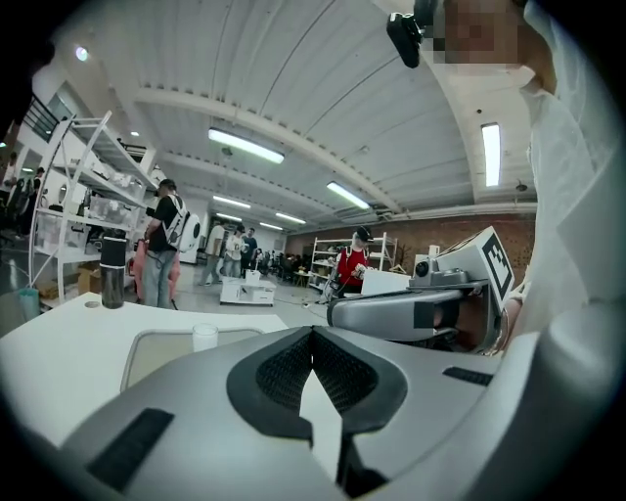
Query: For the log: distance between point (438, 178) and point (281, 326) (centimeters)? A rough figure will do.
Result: around 349 cm
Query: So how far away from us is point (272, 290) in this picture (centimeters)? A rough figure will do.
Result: around 282 cm
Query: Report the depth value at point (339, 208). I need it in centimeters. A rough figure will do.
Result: around 484 cm
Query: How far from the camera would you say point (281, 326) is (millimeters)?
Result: around 540 mm
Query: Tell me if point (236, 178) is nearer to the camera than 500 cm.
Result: yes
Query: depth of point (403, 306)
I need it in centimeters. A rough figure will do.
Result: around 9 cm
